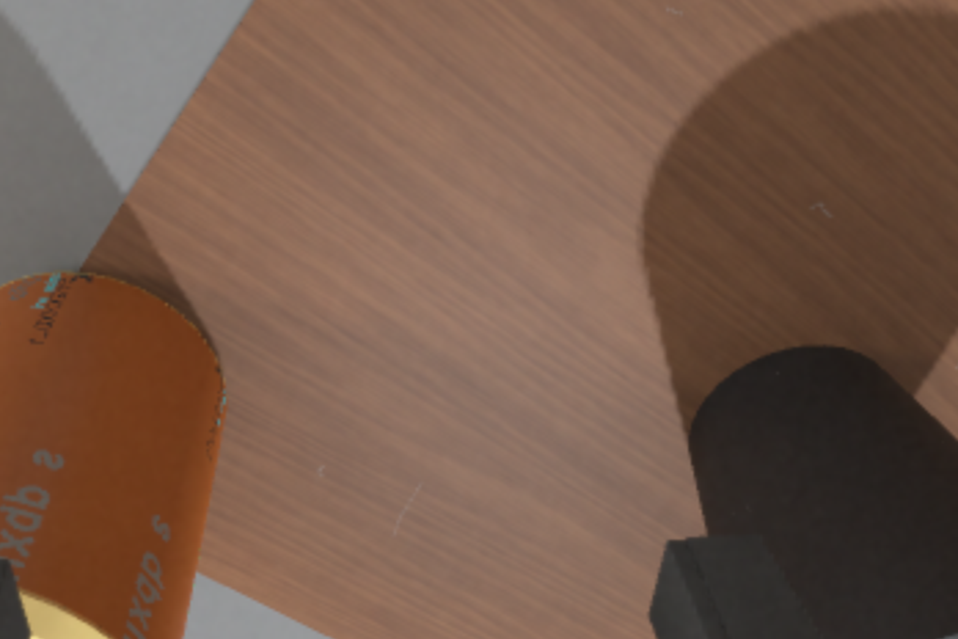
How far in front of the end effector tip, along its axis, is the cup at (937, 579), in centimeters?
4.9 centimeters

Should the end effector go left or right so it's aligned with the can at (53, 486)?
left

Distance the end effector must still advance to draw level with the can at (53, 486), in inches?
2.6 inches

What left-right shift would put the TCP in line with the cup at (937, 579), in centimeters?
right: 11.0 centimeters

